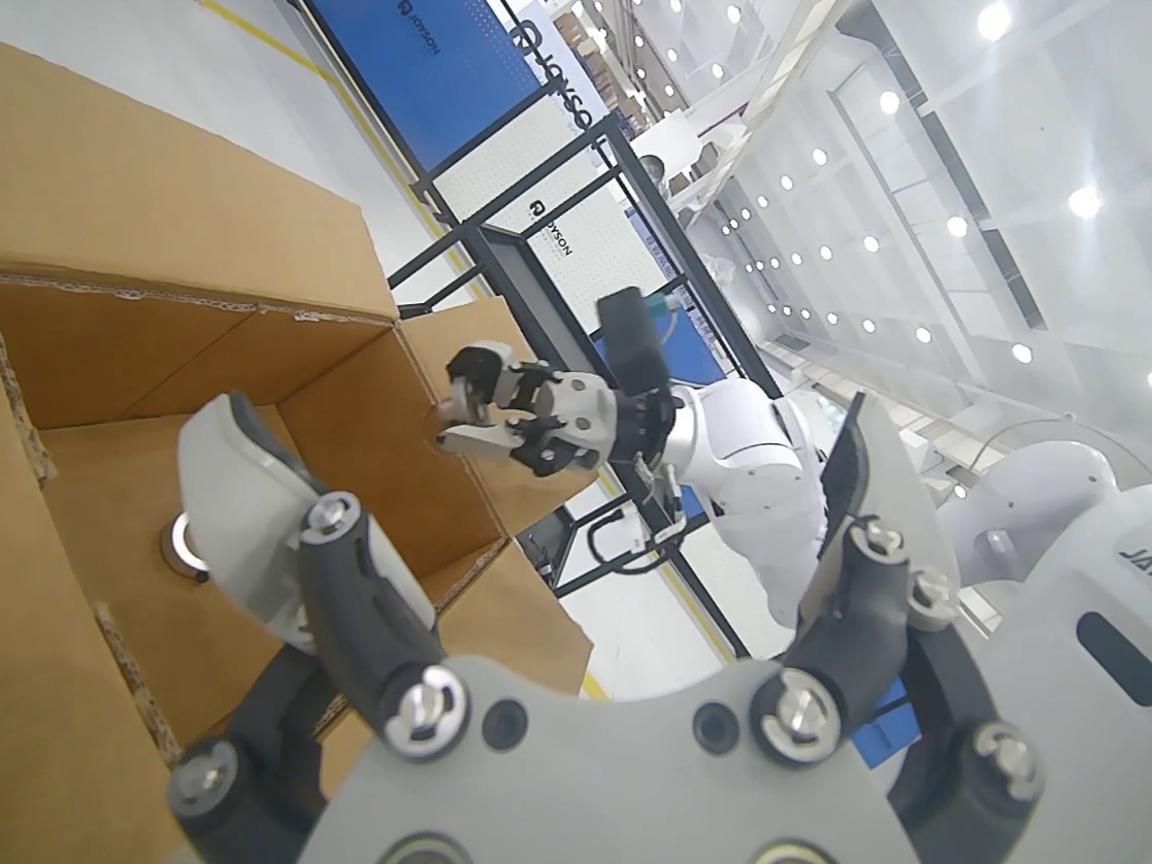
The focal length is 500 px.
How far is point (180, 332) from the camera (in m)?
0.282
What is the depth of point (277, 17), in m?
2.559
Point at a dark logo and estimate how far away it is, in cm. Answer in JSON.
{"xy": [410, 19], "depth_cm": 281.4}
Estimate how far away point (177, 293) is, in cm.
25.7
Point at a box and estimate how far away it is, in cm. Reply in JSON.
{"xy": [159, 268], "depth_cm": 24.4}
